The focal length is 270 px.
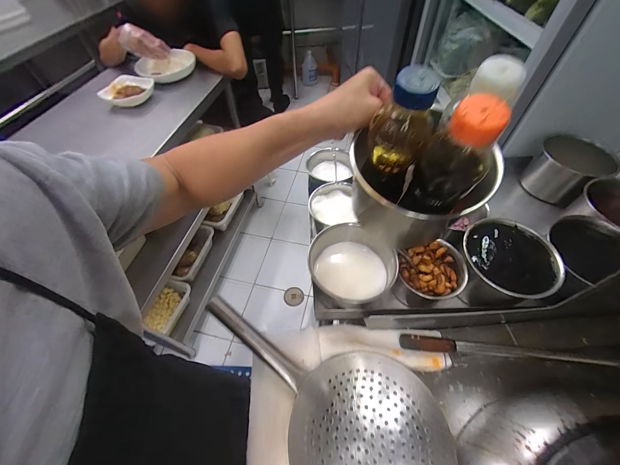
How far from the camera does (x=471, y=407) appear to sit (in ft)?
1.526

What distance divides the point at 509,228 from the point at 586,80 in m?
0.437

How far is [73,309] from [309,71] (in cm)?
272.4

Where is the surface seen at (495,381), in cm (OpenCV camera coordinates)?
(34.0, 27.3, 48.9)

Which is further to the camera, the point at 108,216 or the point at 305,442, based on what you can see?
the point at 305,442

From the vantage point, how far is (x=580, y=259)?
1.657 ft

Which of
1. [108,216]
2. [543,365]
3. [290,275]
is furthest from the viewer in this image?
[290,275]

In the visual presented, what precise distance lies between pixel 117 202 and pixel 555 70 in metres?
0.860

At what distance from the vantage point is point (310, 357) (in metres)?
0.469

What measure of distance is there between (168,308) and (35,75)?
70.81 inches

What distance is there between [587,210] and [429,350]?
0.446 m

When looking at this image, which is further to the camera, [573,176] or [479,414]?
[573,176]

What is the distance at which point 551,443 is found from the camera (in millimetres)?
348

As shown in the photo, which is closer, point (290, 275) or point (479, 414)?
point (479, 414)

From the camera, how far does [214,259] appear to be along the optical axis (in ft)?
4.299

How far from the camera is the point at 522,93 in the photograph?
62.7cm

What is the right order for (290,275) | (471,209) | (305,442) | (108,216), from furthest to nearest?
(290,275)
(305,442)
(471,209)
(108,216)

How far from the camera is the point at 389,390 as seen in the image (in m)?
0.456

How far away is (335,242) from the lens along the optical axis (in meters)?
0.548

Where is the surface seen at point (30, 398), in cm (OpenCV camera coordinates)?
(-15.9, 9.4, 15.2)

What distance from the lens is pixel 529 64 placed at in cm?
59.2

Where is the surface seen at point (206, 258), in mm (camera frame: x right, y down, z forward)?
(-501, 124, 1296)

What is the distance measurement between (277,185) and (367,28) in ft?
3.881
